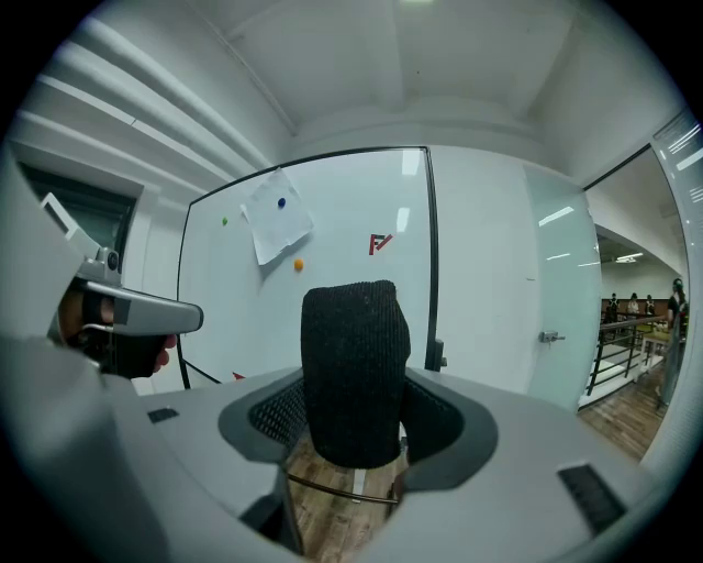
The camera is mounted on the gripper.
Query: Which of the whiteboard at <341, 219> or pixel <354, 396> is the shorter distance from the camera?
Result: Pixel <354, 396>
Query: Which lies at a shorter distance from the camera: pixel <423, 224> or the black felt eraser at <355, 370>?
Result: The black felt eraser at <355, 370>
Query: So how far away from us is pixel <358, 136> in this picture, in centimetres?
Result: 139.3 cm
